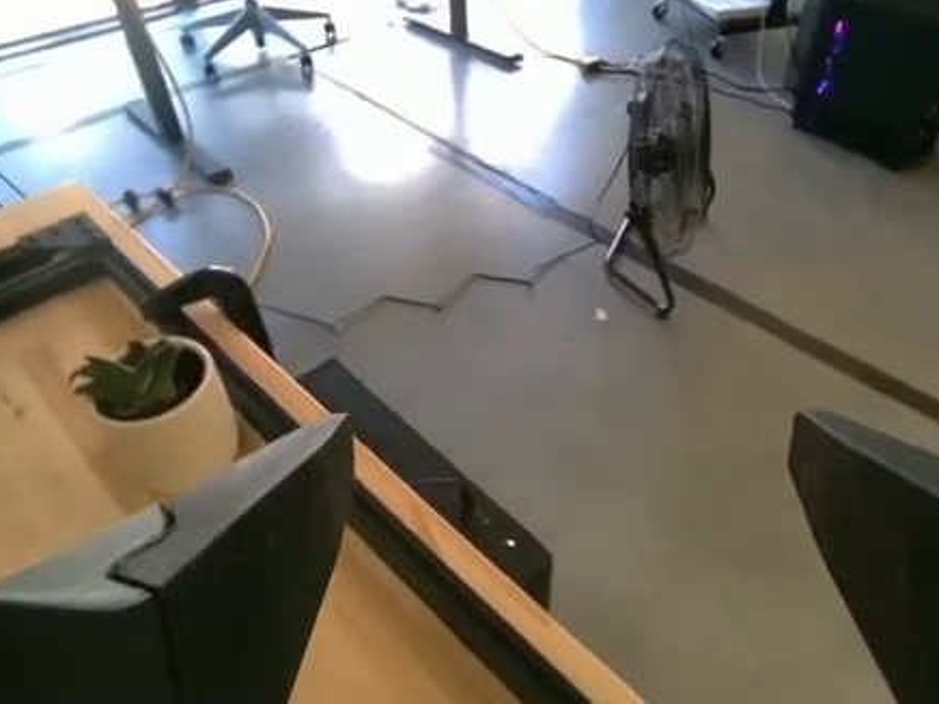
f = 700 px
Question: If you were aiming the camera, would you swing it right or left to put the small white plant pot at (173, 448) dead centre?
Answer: left

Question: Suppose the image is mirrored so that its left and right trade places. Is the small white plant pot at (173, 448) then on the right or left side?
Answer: right

